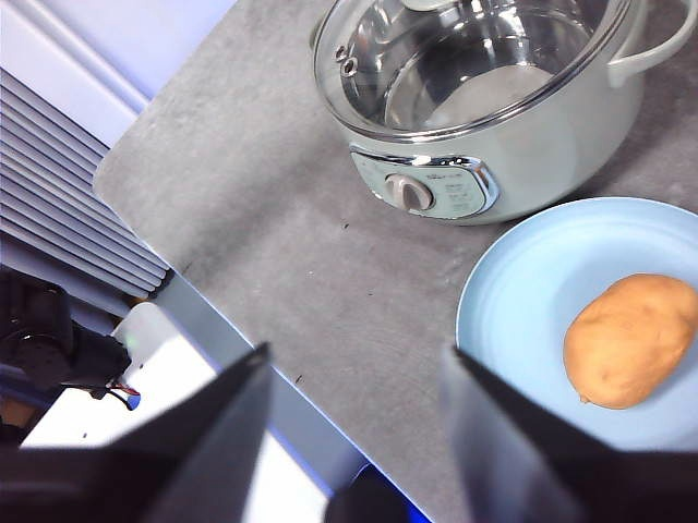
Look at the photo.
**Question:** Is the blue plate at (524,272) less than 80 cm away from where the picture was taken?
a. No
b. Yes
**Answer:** b. Yes

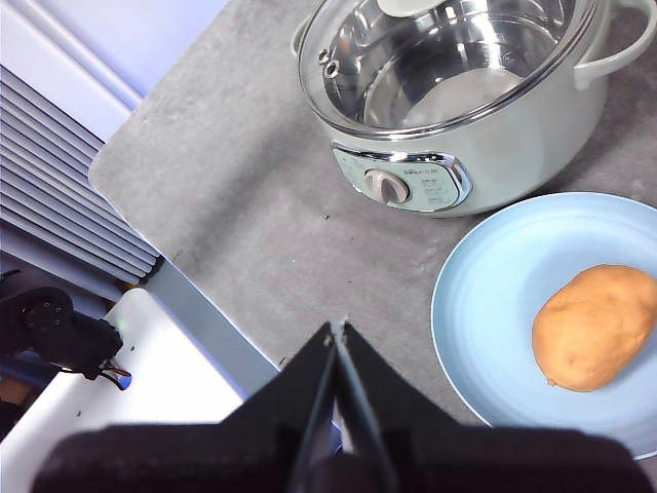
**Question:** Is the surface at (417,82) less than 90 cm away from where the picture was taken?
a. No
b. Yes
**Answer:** b. Yes

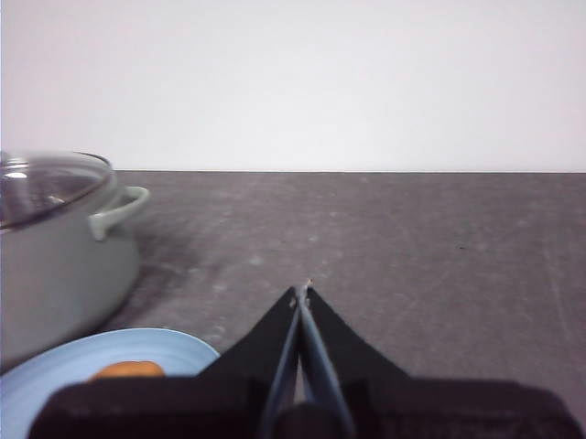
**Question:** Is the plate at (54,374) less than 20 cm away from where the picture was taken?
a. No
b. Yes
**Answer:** a. No

